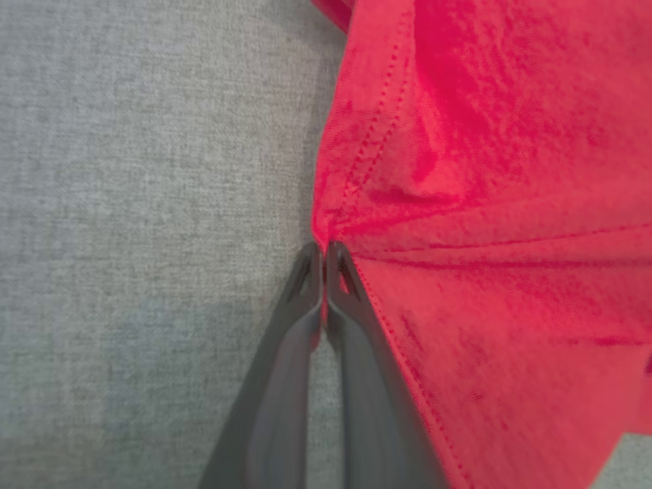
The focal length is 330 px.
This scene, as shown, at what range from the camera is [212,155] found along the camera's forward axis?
0.321 ft

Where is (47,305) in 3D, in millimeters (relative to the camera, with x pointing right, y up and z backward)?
(-73, -16, -82)

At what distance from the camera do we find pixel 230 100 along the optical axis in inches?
4.01

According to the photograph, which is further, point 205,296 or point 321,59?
point 321,59

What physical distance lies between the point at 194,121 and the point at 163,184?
22 millimetres

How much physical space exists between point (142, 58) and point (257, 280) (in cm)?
7.7

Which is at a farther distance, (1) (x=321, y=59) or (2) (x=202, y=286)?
(1) (x=321, y=59)

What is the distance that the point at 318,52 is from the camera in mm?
113

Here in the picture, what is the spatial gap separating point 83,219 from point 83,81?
4.2 cm

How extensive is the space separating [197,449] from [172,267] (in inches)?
1.95

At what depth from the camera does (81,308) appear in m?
0.084

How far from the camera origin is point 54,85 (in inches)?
3.53

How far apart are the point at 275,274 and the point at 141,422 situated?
52 millimetres

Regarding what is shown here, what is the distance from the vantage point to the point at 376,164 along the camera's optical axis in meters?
0.095

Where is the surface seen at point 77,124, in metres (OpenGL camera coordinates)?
(-0.071, 0.034, -0.090)

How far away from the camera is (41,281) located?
83mm

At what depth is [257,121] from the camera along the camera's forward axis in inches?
4.06

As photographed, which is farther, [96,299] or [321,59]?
[321,59]

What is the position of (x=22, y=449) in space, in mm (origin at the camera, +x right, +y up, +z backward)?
(-76, -52, -77)

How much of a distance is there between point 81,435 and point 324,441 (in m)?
0.064

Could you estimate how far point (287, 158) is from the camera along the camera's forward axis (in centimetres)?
10.4
